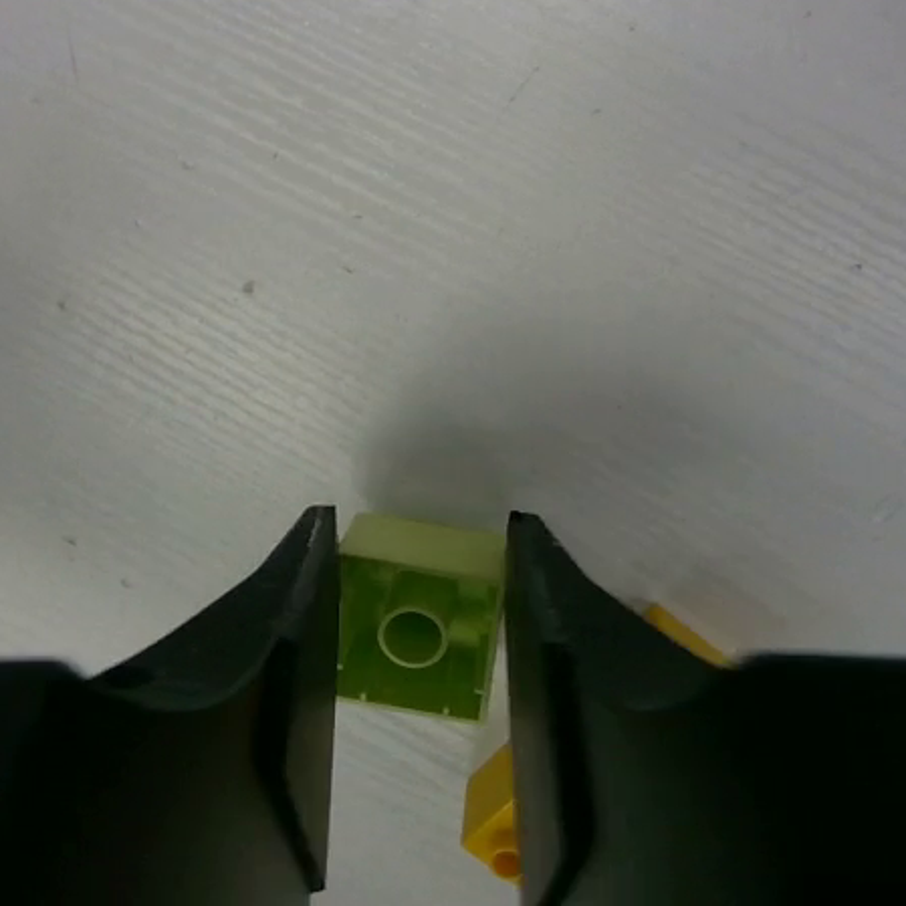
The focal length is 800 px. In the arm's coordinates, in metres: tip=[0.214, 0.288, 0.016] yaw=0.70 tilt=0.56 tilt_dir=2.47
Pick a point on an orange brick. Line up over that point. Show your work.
Orange brick: pixel (491, 824)
Spot straight below the gripper: (425, 529)
Gap right in the image ≈ 0.013 m
Gap up in the image ≈ -0.065 m
Image right, in the arm's axes = (cos(yaw), sin(yaw)) = (cos(0.70), sin(0.70)) = (0.765, 0.644)
Image up, in the arm's axes = (-sin(yaw), cos(yaw)) = (-0.644, 0.765)
Move = gap right · image right + gap up · image up = 0.013 · (0.765, 0.644) + (-0.065) · (-0.644, 0.765) = (0.052, -0.041) m
New position = tip + move = (0.214, 0.288) + (0.052, -0.041) = (0.266, 0.247) m
Length of the move = √(0.052² + (-0.041)²) = 0.066 m
Lined up before moving (within 0.02 m)? 0.066 ≥ 0.02, so no
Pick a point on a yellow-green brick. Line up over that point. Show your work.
Yellow-green brick: pixel (418, 632)
Spot straight below the gripper: (425, 529)
Gap right in the image ≈ 0.001 m
Gap up in the image ≈ -0.015 m
Image right, in the arm's axes = (cos(yaw), sin(yaw)) = (cos(0.70), sin(0.70)) = (0.765, 0.644)
Image up, in the arm's axes = (-sin(yaw), cos(yaw)) = (-0.644, 0.765)
Move = gap right · image right + gap up · image up = 0.001 · (0.765, 0.644) + (-0.015) · (-0.644, 0.765) = (0.010, -0.011) m
New position = tip + move = (0.214, 0.288) + (0.010, -0.011) = (0.224, 0.277) m
Length of the move = √(0.010² + (-0.011)²) = 0.015 m
Lined up before moving (within 0.02 m)? 0.015 < 0.02, so yes
